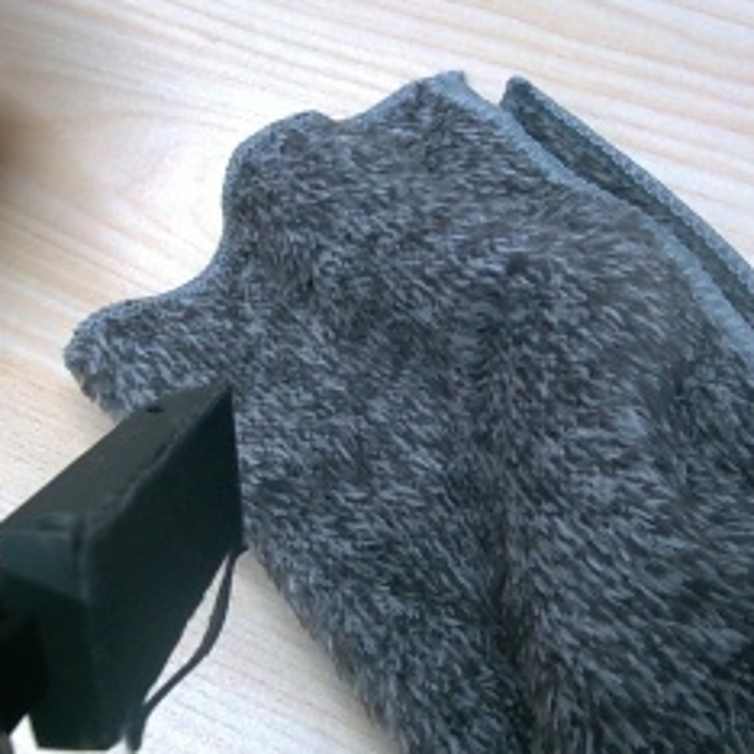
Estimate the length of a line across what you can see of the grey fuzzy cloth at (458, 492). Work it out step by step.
Actual size: about 12.2 cm
Edge pixels: (313, 633), (721, 239)
Size in the image = sqrt((721 - 313)^2 + (633 - 239)^2) = 567 px
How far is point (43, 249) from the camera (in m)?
0.18
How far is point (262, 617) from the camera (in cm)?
14.7
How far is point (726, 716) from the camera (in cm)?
10.5
